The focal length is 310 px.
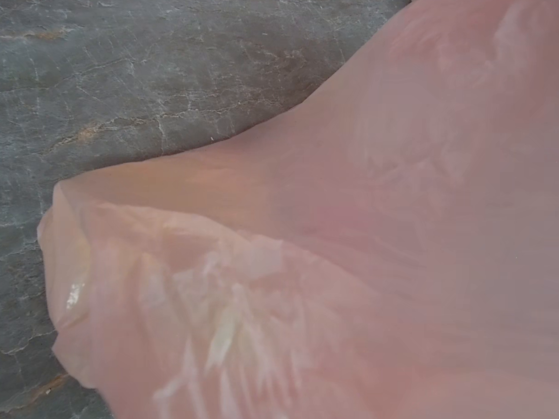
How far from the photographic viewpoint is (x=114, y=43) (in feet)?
0.960

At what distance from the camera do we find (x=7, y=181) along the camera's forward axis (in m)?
0.212

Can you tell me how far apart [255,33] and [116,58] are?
0.162m

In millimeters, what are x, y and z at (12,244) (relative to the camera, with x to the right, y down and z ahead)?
(-190, 23, 199)

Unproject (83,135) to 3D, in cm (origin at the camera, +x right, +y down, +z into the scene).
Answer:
(-16.6, -5.8, 24.8)

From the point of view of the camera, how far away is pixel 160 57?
1.011 ft

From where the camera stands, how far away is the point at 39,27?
0.268 m

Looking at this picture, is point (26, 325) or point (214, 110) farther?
point (214, 110)

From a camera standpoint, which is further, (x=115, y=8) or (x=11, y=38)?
(x=115, y=8)

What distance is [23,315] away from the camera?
18.7 cm

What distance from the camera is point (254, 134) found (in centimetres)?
31.3

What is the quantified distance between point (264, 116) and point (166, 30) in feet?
0.432

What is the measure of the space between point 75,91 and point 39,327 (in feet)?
0.608

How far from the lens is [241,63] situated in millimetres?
348

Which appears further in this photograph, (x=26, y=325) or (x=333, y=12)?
(x=333, y=12)

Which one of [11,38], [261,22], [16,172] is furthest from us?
[261,22]

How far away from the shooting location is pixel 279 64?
371 millimetres

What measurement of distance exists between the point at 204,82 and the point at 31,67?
0.497ft

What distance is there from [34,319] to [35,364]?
0.090 ft

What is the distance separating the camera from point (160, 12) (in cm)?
32.9

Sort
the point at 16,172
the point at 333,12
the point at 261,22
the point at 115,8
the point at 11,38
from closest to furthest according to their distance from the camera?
1. the point at 16,172
2. the point at 11,38
3. the point at 115,8
4. the point at 261,22
5. the point at 333,12

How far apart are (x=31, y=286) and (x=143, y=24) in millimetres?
258

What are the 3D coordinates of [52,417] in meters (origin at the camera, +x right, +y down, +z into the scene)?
(-0.144, 0.123, 0.174)
